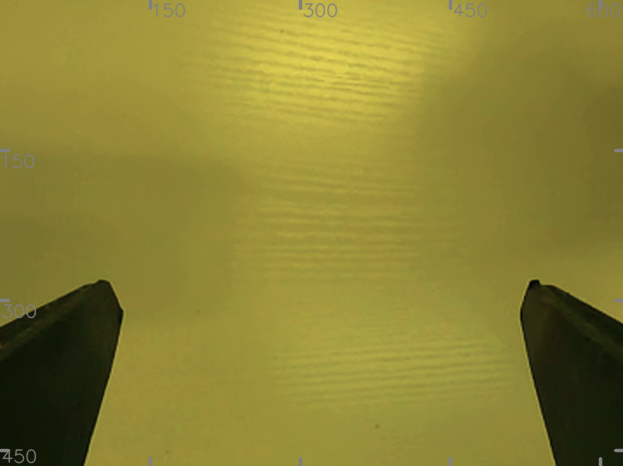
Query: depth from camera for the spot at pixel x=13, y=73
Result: 260 mm
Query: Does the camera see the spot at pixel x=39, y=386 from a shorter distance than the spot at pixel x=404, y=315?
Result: Yep
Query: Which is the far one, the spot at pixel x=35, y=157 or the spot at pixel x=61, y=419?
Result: The spot at pixel x=35, y=157
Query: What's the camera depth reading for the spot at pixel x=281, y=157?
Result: 294 mm
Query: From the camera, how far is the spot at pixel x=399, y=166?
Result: 309 mm
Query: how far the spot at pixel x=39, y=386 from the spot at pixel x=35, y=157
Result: 175 mm
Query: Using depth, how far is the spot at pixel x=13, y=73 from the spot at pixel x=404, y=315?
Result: 198 mm
